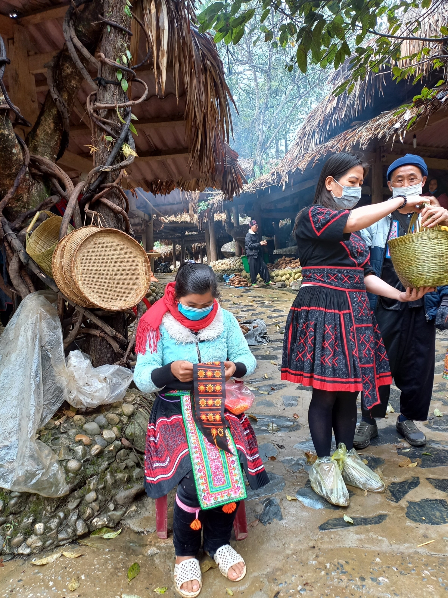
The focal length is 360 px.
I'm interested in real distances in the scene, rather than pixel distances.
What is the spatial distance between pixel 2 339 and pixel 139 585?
1.30 metres

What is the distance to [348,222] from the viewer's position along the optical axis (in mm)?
1666

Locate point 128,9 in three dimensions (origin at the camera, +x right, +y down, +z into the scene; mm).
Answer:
(-558, -1688, 2121)

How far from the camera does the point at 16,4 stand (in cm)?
283

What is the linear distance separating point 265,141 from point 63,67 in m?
25.9

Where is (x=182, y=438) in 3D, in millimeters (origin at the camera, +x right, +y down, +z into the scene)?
(-176, 581, 1521)

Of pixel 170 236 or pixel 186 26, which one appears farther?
pixel 170 236

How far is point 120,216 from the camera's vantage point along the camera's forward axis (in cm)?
223

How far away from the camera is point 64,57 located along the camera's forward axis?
236cm

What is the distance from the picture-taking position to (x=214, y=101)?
122 inches

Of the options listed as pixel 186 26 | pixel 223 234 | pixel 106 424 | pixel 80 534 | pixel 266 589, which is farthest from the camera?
pixel 223 234

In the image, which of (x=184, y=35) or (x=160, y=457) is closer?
(x=160, y=457)

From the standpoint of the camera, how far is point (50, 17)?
2.91 m

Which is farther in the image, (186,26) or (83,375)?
(186,26)

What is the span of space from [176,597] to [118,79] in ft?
8.46

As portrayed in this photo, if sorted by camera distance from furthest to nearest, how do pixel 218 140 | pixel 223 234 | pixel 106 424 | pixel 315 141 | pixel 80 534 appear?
pixel 223 234 > pixel 315 141 > pixel 218 140 > pixel 106 424 > pixel 80 534

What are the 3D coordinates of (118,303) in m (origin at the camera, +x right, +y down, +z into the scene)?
(-0.54, 0.02, 1.84)

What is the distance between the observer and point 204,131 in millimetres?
3281

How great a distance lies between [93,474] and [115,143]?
5.93ft

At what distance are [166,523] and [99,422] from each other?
62cm

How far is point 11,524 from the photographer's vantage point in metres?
1.58

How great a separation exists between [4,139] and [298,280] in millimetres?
8697

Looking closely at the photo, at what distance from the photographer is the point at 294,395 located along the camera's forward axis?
3.39m
